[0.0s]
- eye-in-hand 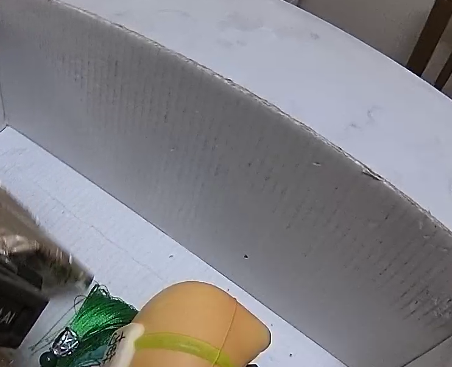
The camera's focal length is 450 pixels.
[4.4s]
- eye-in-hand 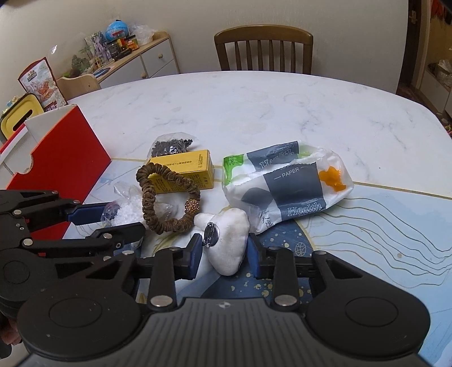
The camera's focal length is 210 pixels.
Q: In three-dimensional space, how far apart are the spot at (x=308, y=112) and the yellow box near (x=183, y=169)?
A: approximately 21.3 cm
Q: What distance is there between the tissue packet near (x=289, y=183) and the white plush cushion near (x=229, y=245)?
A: approximately 7.9 cm
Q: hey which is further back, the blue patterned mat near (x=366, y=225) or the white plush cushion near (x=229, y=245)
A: the blue patterned mat
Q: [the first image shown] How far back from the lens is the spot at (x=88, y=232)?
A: approximately 23.6 cm
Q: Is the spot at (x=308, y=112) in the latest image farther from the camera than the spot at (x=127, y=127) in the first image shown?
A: yes
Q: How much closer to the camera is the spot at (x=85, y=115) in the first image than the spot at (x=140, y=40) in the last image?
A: 61.4 cm
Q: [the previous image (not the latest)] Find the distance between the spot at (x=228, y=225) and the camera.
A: approximately 21.1 cm
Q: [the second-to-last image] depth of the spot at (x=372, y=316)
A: approximately 18.7 cm
